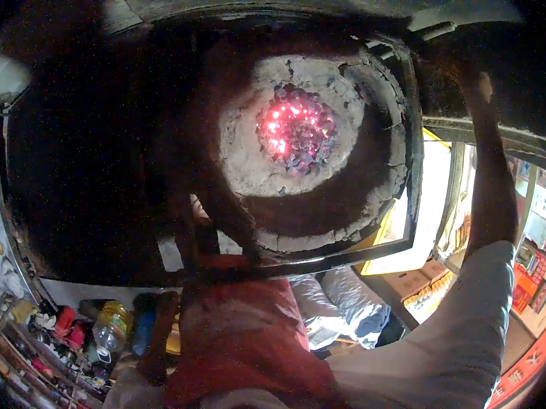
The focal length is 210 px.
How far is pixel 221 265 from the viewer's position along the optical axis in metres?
0.61

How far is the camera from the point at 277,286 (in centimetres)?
62.2

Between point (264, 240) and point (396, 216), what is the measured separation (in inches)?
33.12

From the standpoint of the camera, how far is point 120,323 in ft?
3.46

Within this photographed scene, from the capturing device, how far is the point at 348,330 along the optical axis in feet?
3.28

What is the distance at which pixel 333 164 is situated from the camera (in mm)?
592

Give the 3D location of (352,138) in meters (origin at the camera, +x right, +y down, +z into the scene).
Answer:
(0.238, -0.198, 0.577)

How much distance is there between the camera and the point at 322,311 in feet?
3.42

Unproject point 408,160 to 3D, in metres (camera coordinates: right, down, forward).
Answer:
(0.361, -0.117, 0.467)

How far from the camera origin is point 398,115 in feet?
1.44

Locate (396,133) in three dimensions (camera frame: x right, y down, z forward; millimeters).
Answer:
(331, -191, 469)

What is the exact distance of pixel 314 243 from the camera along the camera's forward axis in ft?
1.60

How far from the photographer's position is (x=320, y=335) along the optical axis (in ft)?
3.44
